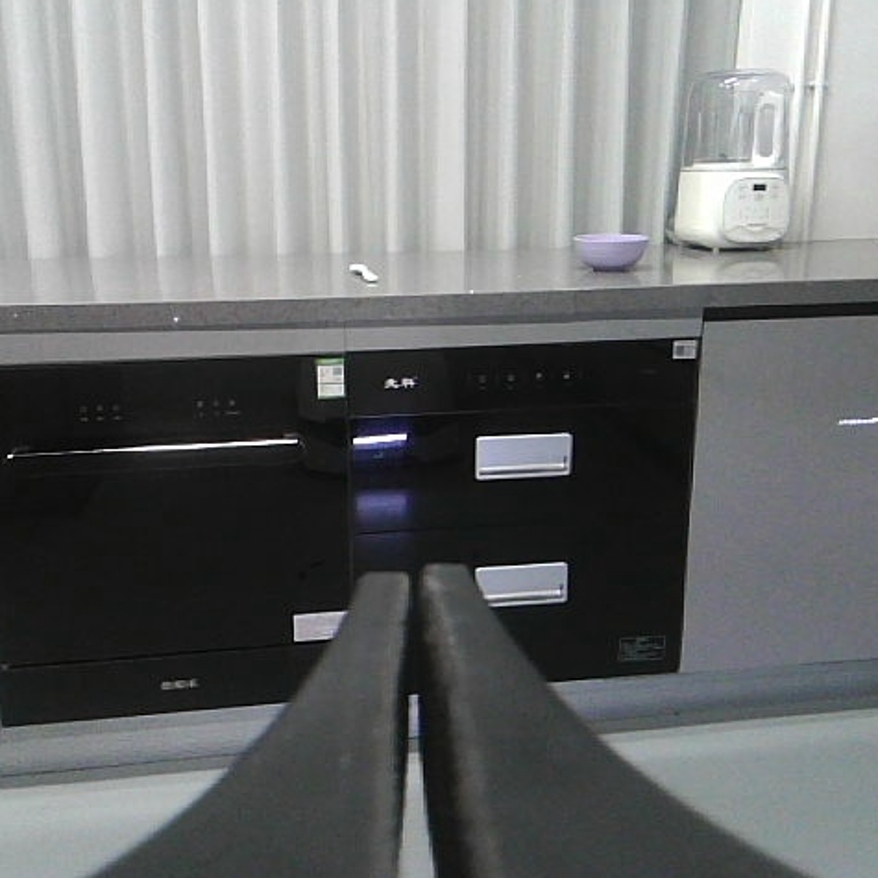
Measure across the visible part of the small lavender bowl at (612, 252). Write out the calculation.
Real span: about 11.8 cm
Opposite edges: (575, 252), (644, 252)
Span in the image = 644 - 575 = 69 px
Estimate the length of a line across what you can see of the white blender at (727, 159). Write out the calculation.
Real span: about 22.4 cm
Opposite edges: (680, 159), (787, 161)
Span in the image = sqrt((787 - 680)^2 + (161 - 159)^2) = 107 px
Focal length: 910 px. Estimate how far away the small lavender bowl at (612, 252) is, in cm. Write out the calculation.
Distance = focal length * real span / span in the image = 910 * 11.8 / 69 = 155.6 cm
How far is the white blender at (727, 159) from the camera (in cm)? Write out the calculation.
Distance = focal length * real span / span in the image = 910 * 22.4 / 107 = 190.5 cm
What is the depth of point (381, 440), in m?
1.48
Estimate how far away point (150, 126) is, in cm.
191.1
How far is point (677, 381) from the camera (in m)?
1.52
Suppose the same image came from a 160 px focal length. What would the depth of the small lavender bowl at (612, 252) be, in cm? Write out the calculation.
Distance = focal length * real span / span in the image = 160 * 11.8 / 69 = 27.4 cm
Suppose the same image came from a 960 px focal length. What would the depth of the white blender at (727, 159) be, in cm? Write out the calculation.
Distance = focal length * real span / span in the image = 960 * 22.4 / 107 = 201.0 cm
